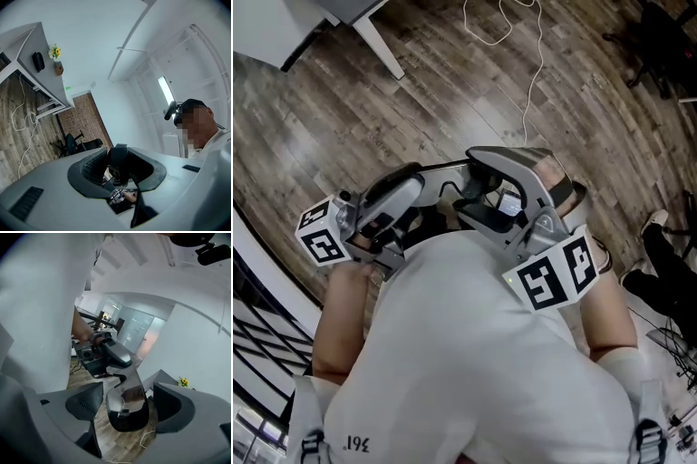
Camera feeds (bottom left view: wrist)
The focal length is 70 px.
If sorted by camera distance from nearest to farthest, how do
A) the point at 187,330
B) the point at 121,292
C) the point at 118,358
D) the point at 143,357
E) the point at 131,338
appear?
the point at 118,358, the point at 187,330, the point at 121,292, the point at 143,357, the point at 131,338

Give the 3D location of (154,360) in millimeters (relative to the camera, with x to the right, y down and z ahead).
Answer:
(792, 248, 1242)

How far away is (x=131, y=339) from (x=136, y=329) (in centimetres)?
58.2

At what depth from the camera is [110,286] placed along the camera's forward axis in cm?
223.8

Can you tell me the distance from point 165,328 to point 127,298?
3.868m

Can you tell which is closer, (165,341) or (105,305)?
(165,341)

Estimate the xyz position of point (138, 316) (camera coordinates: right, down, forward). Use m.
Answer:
(1.201, -1.771, 3.368)

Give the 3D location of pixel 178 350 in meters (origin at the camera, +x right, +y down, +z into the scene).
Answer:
(1.137, 0.044, 0.923)

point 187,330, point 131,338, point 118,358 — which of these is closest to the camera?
point 118,358

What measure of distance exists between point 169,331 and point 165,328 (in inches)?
3.85

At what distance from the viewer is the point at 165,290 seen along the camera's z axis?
3.243 ft

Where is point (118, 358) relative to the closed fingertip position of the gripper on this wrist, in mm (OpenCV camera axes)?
(-3, -33, 30)

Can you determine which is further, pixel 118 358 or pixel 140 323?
pixel 140 323

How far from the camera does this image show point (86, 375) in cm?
126.1

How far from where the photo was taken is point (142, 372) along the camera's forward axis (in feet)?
4.629

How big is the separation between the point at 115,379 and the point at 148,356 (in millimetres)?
890

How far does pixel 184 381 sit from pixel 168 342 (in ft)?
2.487

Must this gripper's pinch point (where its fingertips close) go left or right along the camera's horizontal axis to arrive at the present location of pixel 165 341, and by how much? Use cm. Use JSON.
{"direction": "right", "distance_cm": 95.0}

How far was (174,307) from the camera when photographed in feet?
3.065

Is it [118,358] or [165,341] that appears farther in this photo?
[165,341]

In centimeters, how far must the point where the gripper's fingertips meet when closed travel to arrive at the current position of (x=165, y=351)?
136.8

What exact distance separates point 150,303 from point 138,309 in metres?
0.749

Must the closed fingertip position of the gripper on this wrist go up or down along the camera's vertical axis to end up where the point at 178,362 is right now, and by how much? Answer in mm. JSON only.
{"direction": "down", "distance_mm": 211}

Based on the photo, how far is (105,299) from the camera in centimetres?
333.4

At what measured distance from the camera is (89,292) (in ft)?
11.038

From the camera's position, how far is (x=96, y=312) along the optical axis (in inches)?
137.85

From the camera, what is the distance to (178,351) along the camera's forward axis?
0.923 metres
